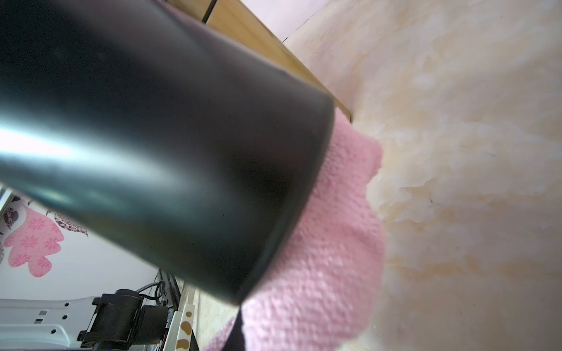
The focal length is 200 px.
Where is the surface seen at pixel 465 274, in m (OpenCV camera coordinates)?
(0.127, 0.065, 0.130)

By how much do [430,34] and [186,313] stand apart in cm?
54.0

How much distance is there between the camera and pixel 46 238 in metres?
0.555

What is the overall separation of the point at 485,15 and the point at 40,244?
3.219 ft

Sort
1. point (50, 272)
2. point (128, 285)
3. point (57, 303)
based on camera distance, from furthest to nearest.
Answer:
1. point (128, 285)
2. point (50, 272)
3. point (57, 303)

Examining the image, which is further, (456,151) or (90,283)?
(90,283)

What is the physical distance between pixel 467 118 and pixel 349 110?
5.02 inches

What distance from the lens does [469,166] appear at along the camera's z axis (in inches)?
5.88

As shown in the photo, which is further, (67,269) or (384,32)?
(67,269)

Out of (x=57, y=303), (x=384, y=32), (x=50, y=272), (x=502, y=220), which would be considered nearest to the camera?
(x=502, y=220)

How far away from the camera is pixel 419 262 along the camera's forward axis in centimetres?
15.0

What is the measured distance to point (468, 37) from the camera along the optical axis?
0.185 meters

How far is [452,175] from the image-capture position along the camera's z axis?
0.155 metres

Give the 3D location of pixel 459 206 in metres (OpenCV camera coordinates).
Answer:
(0.137, 0.026, 0.145)

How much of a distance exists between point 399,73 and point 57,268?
36.29 inches

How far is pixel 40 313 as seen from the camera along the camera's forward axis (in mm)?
325

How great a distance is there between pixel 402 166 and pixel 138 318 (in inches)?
20.96

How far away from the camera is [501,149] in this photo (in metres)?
0.139

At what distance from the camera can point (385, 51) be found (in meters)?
0.260

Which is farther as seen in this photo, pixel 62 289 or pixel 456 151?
pixel 62 289

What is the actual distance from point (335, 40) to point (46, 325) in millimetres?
682

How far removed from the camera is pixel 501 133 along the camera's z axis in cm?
14.2

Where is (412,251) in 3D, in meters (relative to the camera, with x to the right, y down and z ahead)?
(0.111, 0.061, 0.156)
